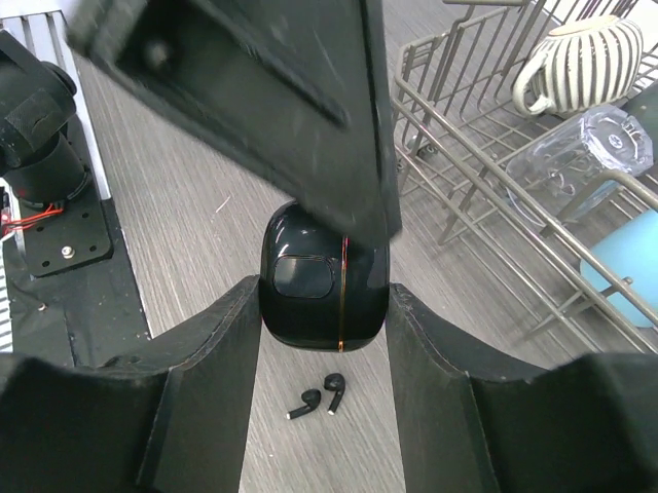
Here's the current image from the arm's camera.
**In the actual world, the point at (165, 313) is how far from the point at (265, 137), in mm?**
298mm

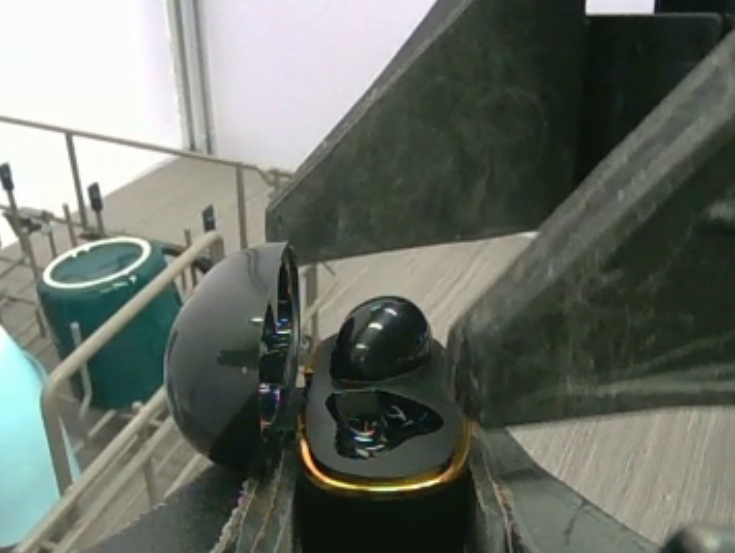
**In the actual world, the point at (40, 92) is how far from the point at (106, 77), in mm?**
88mm

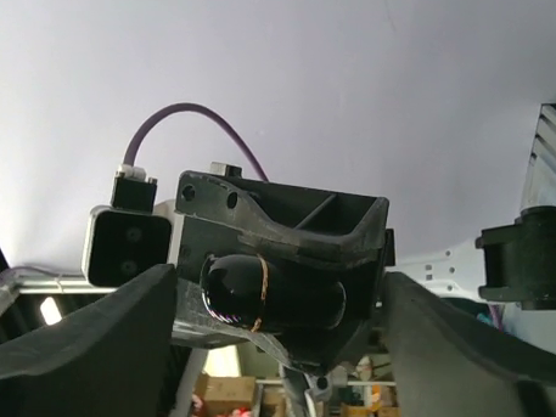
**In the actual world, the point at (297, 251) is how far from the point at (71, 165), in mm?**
727mm

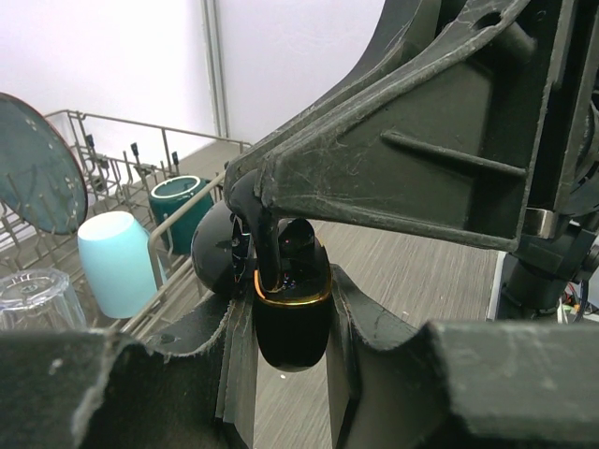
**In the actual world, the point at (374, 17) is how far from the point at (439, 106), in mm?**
698mm

